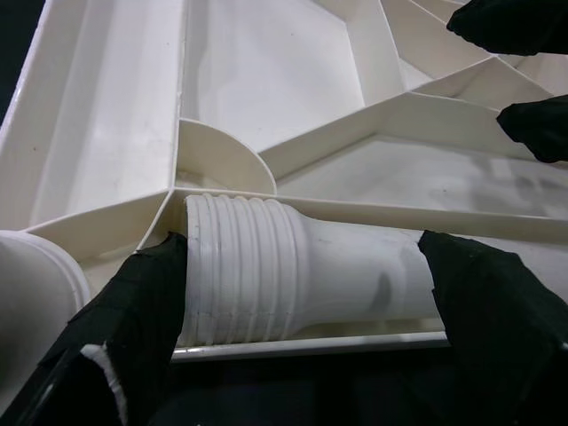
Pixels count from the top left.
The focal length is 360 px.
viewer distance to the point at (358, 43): 245 millimetres.
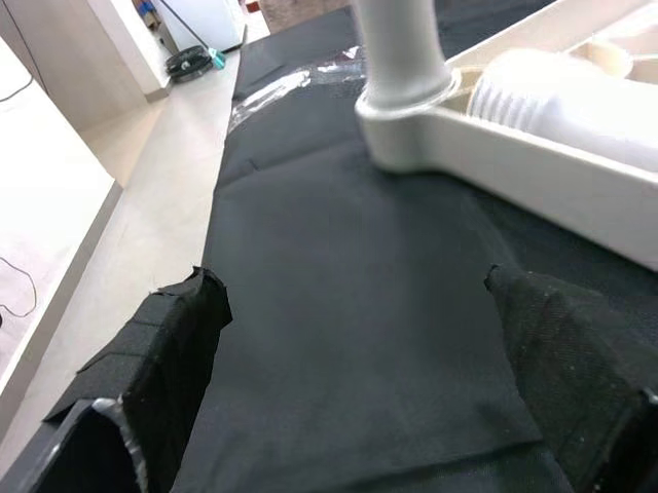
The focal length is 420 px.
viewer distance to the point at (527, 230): 181 millimetres.
